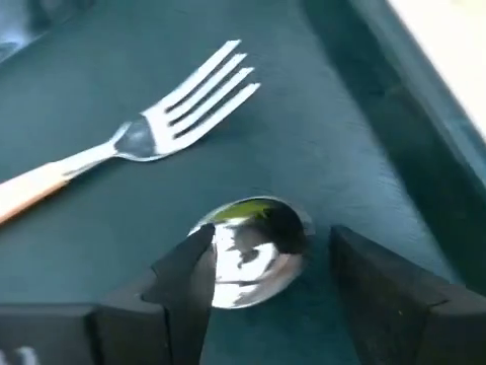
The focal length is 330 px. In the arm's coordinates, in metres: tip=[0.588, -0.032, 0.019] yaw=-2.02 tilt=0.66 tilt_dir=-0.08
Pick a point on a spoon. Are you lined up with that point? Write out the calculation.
Spoon: pixel (248, 248)
Where the gripper would land if lowered vertically: (276, 240)
Error right in the image: about -0.010 m
Error up in the image: about -0.003 m
Image right, in the arm's axes = (cos(yaw), sin(yaw)) = (cos(-2.02), sin(-2.02)) = (-0.434, -0.901)
Image up, in the arm's axes = (-sin(yaw), cos(yaw)) = (0.901, -0.434)
Move = error right * image right + error up * image up = -0.010 * (-0.434, -0.901) + (-0.003) * (0.901, -0.434) = (0.002, 0.010) m
New position = tip + move = (0.588, -0.032) + (0.002, 0.010) = (0.590, -0.022) m
Length of the move = sqrt(0.002^2 + 0.010^2) = 0.010 m
Lined up (within 0.02 m)? 0.010 < 0.02, so yes
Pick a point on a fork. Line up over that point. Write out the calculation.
Fork: pixel (89, 159)
Where the gripper would land if lowered vertically: (276, 240)
Error right in the image: about -0.079 m
Error up in the image: about 0.035 m
Image right, in the arm's axes = (cos(yaw), sin(yaw)) = (cos(-2.02), sin(-2.02)) = (-0.434, -0.901)
Image up, in the arm's axes = (-sin(yaw), cos(yaw)) = (0.901, -0.434)
Move = error right * image right + error up * image up = -0.079 * (-0.434, -0.901) + 0.035 * (0.901, -0.434) = (0.066, 0.056) m
New position = tip + move = (0.588, -0.032) + (0.066, 0.056) = (0.654, 0.024) m
Length of the move = sqrt(0.066^2 + 0.056^2) = 0.087 m
Already lined up (within 0.02 m)? 0.087 >= 0.02, so no
